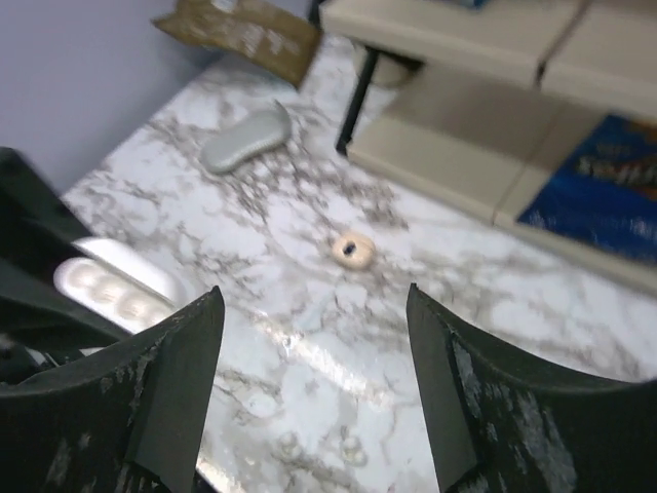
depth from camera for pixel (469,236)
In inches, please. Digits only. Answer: 20.3
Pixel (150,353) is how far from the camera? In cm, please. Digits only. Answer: 9.1
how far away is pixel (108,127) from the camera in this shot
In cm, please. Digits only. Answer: 74.2
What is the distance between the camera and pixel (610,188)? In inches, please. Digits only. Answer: 17.5
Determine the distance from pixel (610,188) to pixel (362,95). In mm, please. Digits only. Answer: 341
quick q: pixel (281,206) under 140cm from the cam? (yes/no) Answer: Yes.
